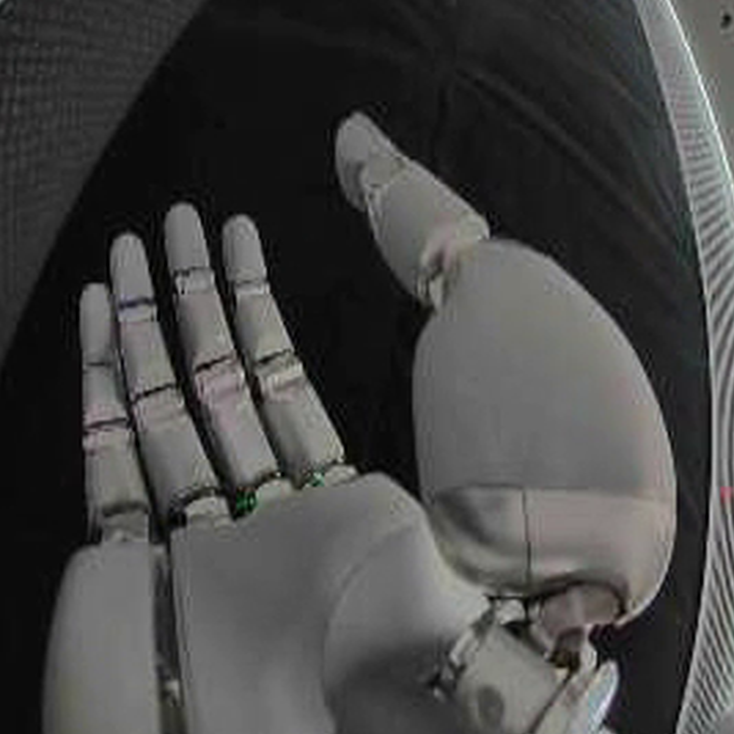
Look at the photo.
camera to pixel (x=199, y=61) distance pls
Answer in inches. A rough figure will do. ~10 inches
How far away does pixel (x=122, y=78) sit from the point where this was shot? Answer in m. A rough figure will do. ~0.19 meters
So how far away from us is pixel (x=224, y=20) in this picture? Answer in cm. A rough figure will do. ~27 centimeters
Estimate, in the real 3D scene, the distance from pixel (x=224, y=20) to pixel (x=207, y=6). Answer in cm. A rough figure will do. ~2 centimeters
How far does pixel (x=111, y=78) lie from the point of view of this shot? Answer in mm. ~179 millimeters
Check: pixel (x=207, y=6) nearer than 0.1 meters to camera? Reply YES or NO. NO
